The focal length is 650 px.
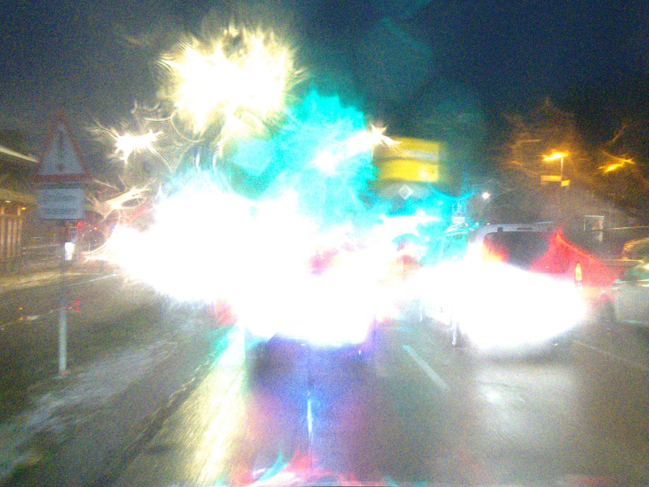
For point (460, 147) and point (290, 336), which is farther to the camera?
point (460, 147)

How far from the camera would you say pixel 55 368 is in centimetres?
667

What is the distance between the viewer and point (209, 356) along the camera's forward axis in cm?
841

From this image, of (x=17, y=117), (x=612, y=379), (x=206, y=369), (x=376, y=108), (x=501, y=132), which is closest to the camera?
(x=17, y=117)

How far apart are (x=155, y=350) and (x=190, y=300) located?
7227 millimetres

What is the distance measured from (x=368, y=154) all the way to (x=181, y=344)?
25.0 m

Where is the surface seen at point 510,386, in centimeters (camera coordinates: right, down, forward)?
(250, 184, 877)

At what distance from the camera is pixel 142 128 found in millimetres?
6592

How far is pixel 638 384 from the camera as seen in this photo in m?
7.29

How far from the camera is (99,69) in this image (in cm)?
622

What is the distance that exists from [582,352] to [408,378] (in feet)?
8.95

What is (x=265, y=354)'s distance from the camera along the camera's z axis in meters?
7.89

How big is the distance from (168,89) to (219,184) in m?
42.2

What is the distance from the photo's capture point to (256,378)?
778cm

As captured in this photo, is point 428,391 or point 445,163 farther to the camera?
point 445,163

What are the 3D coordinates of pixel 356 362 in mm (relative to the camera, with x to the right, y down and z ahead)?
(390, 1368, 7905)

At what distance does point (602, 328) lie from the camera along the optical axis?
8808 mm

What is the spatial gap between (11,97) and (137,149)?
126 centimetres

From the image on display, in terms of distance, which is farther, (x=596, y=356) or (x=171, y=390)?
(x=596, y=356)

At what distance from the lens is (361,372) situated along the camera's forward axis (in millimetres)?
7903

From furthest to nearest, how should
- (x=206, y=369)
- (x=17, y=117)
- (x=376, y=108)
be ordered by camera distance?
1. (x=376, y=108)
2. (x=206, y=369)
3. (x=17, y=117)

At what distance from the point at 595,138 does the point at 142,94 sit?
90.8 ft

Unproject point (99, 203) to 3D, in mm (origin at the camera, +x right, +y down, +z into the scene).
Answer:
(-2159, -363, 6357)
